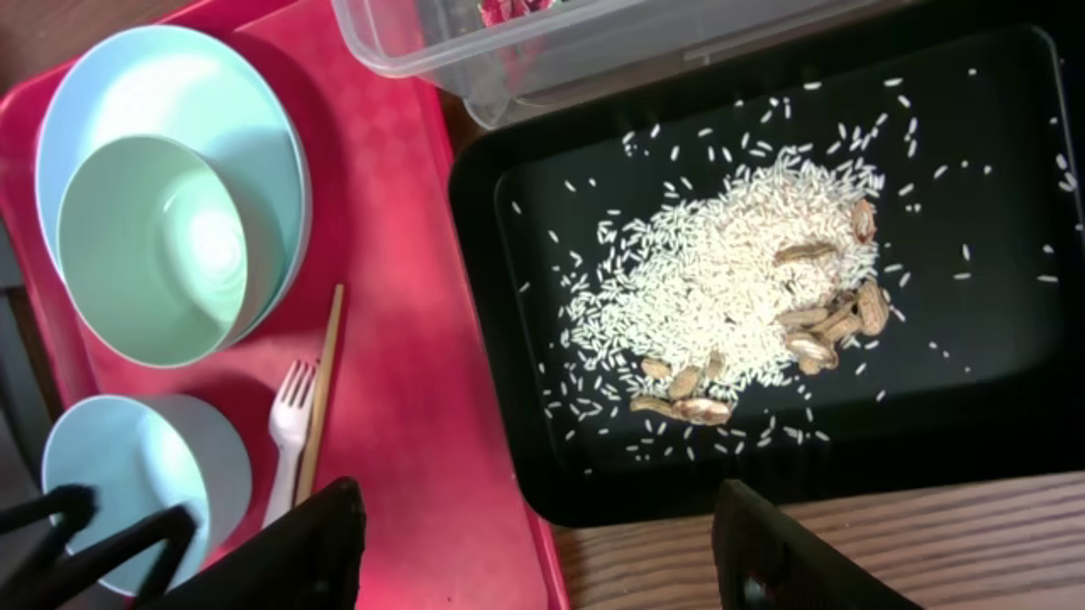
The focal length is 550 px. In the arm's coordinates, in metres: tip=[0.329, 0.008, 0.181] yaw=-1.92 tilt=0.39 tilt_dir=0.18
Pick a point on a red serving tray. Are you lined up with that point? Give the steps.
Red serving tray: pixel (461, 553)
Going straight down, the gripper lands at: (614, 338)
Offset right in the picture ≈ -0.085 m
Offset up in the picture ≈ -0.129 m
Picture right, in the arm's axes = (cos(yaw), sin(yaw)) = (cos(-1.92), sin(-1.92)) = (-0.342, -0.940)
Picture up, in the arm's axes = (-sin(yaw), cos(yaw)) = (0.940, -0.342)
Move = offset right · picture right + offset up · picture up = -0.085 · (-0.342, -0.940) + (-0.129) · (0.940, -0.342) = (-0.092, 0.124) m
New position = tip + move = (0.329, 0.008) + (-0.092, 0.124) = (0.237, 0.132) m
Length of the move = √((-0.092)² + 0.124²) = 0.154 m
Lined up (within 0.02 m)? 0.154 ≥ 0.02, so no
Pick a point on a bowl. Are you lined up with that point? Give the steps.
Bowl: pixel (153, 448)
Going straight down, the gripper lands at: (614, 338)
Offset right in the picture ≈ -0.293 m
Offset up in the picture ≈ -0.083 m
Picture right, in the arm's axes = (cos(yaw), sin(yaw)) = (cos(-1.92), sin(-1.92)) = (-0.342, -0.940)
Picture up, in the arm's axes = (-sin(yaw), cos(yaw)) = (0.940, -0.342)
Move = offset right · picture right + offset up · picture up = -0.293 · (-0.342, -0.940) + (-0.083) · (0.940, -0.342) = (0.022, 0.304) m
New position = tip + move = (0.329, 0.008) + (0.022, 0.304) = (0.351, 0.312) m
Length of the move = √(0.022² + 0.304²) = 0.305 m
Lined up (within 0.02 m)? 0.305 ≥ 0.02, so no
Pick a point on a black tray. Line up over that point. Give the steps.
Black tray: pixel (977, 417)
Going straight down, the gripper lands at: (614, 338)
Offset right in the picture ≈ 0.163 m
Offset up in the picture ≈ -0.031 m
Picture right, in the arm's axes = (cos(yaw), sin(yaw)) = (cos(-1.92), sin(-1.92)) = (-0.342, -0.940)
Picture up, in the arm's axes = (-sin(yaw), cos(yaw)) = (0.940, -0.342)
Move = offset right · picture right + offset up · picture up = 0.163 · (-0.342, -0.940) + (-0.031) · (0.940, -0.342) = (-0.085, -0.143) m
New position = tip + move = (0.329, 0.008) + (-0.085, -0.143) = (0.244, -0.135) m
Length of the move = √((-0.085)² + (-0.143)²) = 0.166 m
Already lined up (within 0.02 m)? 0.166 ≥ 0.02, so no
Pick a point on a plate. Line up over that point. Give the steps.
Plate: pixel (160, 83)
Going straight down, the gripper lands at: (614, 338)
Offset right in the picture ≈ -0.260 m
Offset up in the picture ≈ 0.138 m
Picture right, in the arm's axes = (cos(yaw), sin(yaw)) = (cos(-1.92), sin(-1.92)) = (-0.342, -0.940)
Picture up, in the arm's axes = (-sin(yaw), cos(yaw)) = (0.940, -0.342)
Move = offset right · picture right + offset up · picture up = -0.260 · (-0.342, -0.940) + 0.138 · (0.940, -0.342) = (0.219, 0.197) m
New position = tip + move = (0.329, 0.008) + (0.219, 0.197) = (0.548, 0.205) m
Length of the move = √(0.219² + 0.197²) = 0.295 m
Already lined up (within 0.02 m)? 0.295 ≥ 0.02, so no
